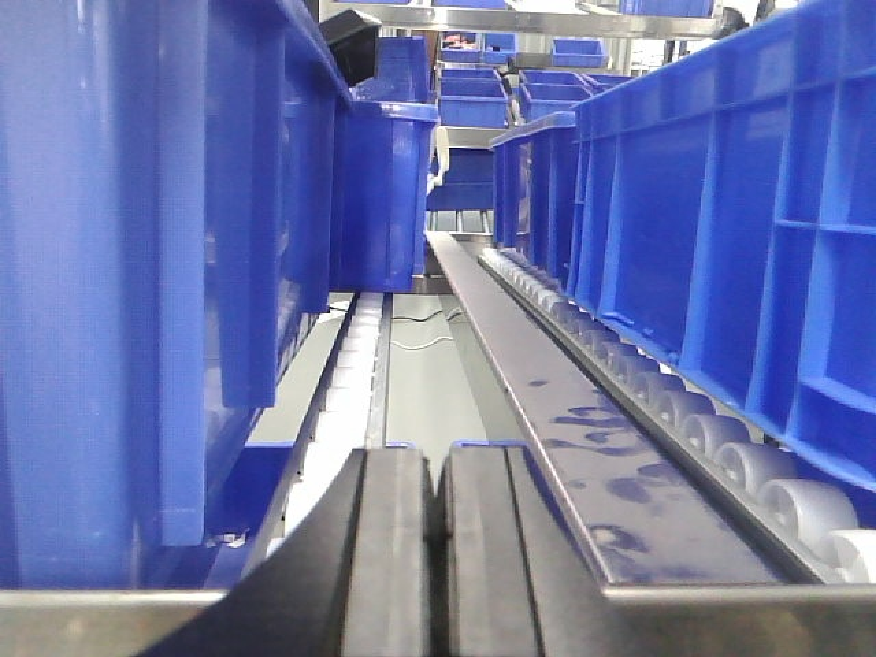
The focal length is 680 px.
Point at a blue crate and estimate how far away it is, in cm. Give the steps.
Pixel: (381, 140)
Edges: (379, 291), (387, 103)
Span in the image = sqrt((387 - 379)^2 + (291 - 103)^2) = 188 px
Real span ≈ 17.8 cm
Distance = focal length * real span / span in the image = 680 * 17.8 / 188 = 64.4 cm
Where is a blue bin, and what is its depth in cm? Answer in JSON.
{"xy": [144, 336], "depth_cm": 17.7}
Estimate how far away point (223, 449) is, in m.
0.240
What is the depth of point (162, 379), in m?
0.188
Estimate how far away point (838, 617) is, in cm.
17.6
